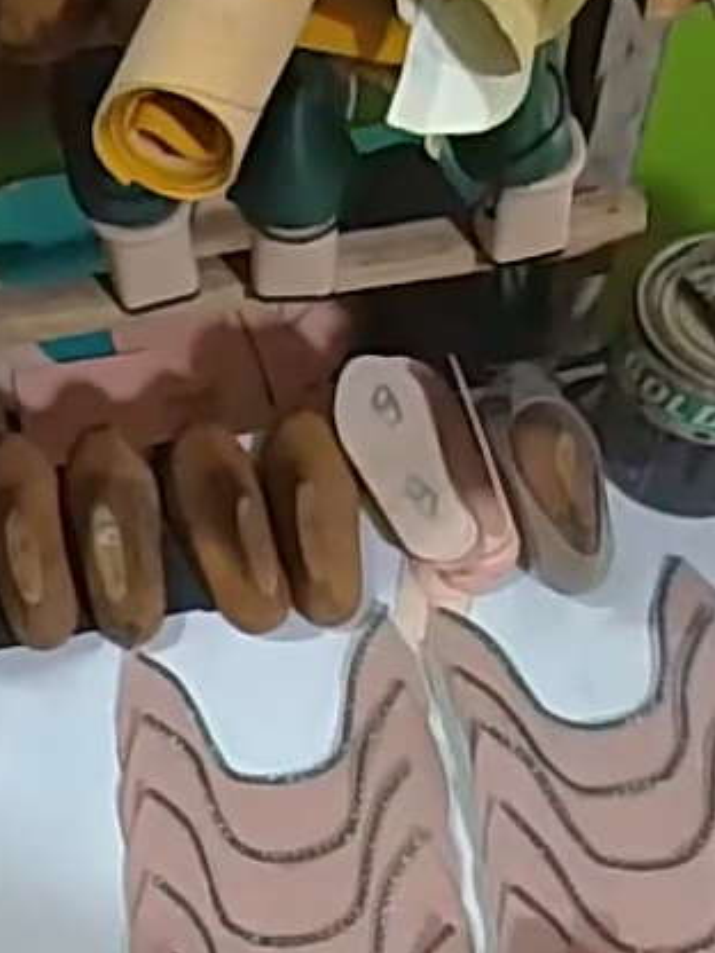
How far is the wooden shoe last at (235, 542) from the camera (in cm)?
75.0
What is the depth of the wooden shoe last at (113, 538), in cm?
74.9
